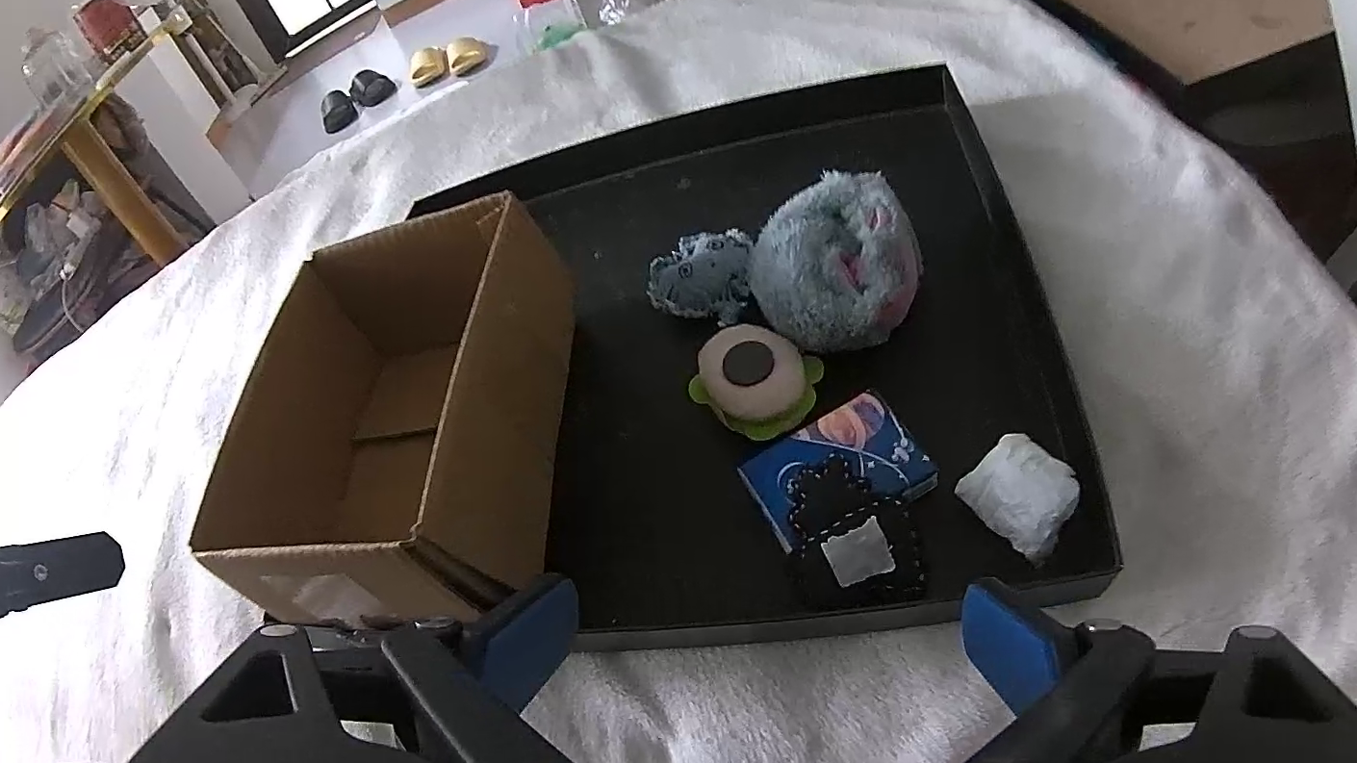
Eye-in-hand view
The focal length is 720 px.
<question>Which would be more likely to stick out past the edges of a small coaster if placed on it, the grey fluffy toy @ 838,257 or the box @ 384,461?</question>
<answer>the box</answer>
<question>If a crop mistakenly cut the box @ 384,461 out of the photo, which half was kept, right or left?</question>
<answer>right</answer>
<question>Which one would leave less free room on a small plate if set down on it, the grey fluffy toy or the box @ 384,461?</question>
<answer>the box</answer>
